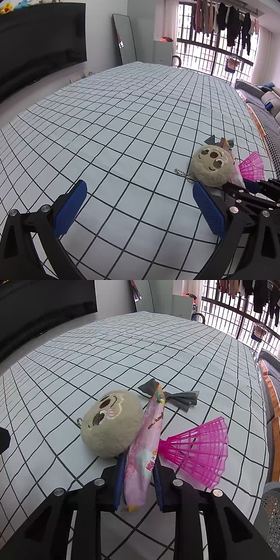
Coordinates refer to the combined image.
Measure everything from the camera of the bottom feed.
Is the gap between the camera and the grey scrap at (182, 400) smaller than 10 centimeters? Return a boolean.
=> false
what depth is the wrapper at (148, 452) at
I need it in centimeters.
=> The distance from the camera to the wrapper at (148, 452) is 10.3 centimeters.
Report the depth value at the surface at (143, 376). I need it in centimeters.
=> From the lens, the surface at (143, 376) is about 22.0 centimeters away.
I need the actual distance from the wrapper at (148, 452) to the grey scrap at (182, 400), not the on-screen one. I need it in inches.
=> The real-world distance between the wrapper at (148, 452) and the grey scrap at (182, 400) is approximately 4.0 inches.
